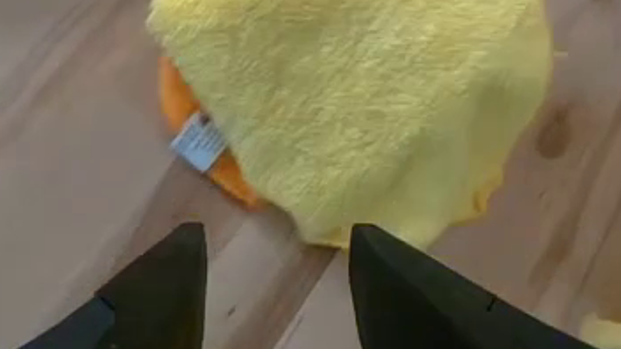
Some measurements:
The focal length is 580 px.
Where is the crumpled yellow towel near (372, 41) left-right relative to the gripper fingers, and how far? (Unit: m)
right by 0.047 metres

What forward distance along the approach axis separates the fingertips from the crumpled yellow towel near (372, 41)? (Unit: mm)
140 millimetres

